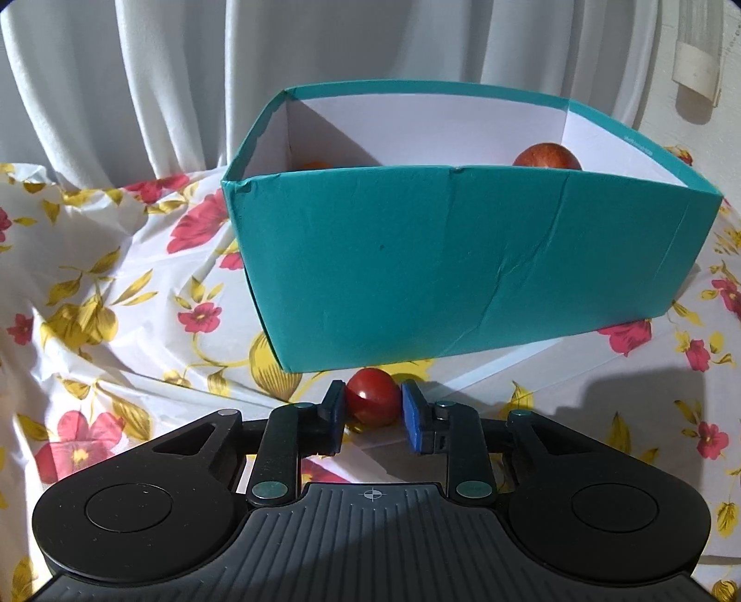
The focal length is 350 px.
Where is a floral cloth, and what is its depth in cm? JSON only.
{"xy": [129, 324], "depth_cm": 20.6}
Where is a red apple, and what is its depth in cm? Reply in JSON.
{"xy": [546, 153], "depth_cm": 24.2}
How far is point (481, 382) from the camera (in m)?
0.17
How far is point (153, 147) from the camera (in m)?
0.32
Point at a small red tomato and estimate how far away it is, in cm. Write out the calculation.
Location: (374, 396)
Opposite edges: (373, 367), (373, 426)
Size in pixels = 426 − 367 = 59 px
Real size ≈ 2.4 cm
Distance = focal length × real size / size in pixels = 350 × 2.4 / 59 = 14.2 cm
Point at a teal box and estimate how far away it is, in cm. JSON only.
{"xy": [425, 247], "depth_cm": 12.8}
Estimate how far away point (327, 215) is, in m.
0.12
